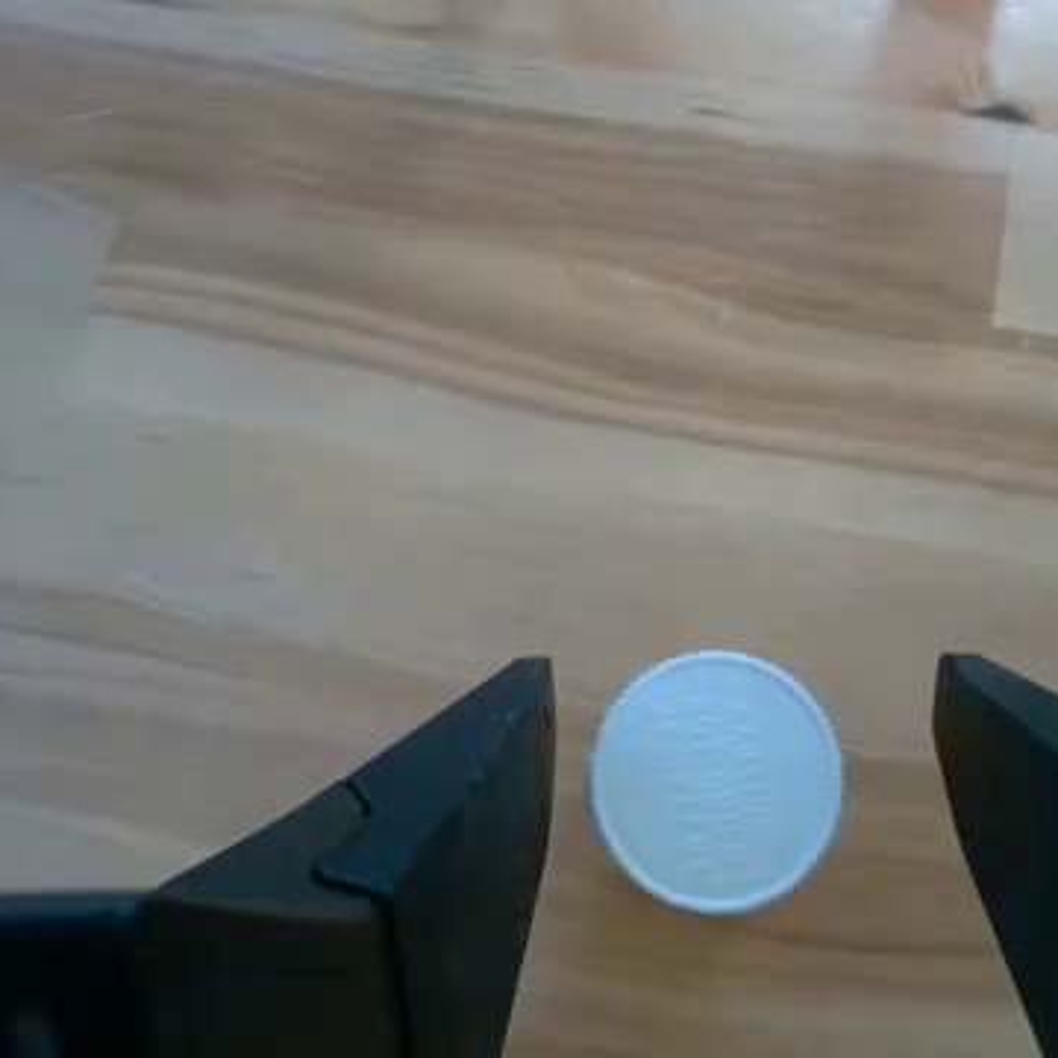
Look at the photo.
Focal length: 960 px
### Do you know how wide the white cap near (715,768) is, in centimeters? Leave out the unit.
2.7

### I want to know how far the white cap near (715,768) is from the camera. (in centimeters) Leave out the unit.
10.0

